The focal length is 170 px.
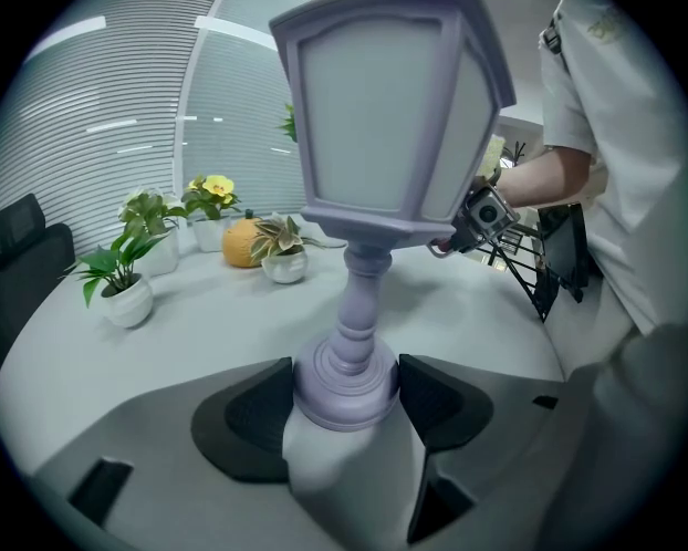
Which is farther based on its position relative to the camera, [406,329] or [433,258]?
[433,258]

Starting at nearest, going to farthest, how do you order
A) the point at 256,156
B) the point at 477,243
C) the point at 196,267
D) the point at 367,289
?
the point at 367,289, the point at 477,243, the point at 196,267, the point at 256,156

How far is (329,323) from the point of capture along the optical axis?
0.160 metres

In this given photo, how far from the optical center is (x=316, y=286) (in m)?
0.223

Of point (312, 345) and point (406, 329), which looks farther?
point (406, 329)

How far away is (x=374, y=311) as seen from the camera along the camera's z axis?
74 millimetres

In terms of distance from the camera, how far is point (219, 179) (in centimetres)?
25.6

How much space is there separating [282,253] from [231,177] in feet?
2.295

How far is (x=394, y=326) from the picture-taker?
0.534ft

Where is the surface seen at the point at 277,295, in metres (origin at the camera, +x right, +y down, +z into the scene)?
(-0.081, 0.025, 0.193)

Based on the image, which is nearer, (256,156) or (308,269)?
(308,269)

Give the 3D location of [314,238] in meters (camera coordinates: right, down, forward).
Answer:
(-0.072, -0.091, 0.399)

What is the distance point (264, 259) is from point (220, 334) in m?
0.098

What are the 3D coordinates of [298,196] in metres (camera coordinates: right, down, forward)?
(-0.261, -0.449, 0.877)

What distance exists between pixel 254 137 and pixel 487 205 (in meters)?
0.899

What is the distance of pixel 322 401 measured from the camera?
0.078 meters

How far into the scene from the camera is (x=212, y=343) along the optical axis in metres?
0.118

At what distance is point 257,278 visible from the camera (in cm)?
22.6

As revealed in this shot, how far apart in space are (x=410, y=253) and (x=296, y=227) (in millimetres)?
299

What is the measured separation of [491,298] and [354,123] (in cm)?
33.1

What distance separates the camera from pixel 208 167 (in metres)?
0.499

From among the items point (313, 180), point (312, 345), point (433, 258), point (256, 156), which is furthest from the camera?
point (256, 156)

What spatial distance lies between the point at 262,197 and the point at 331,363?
2.864 feet
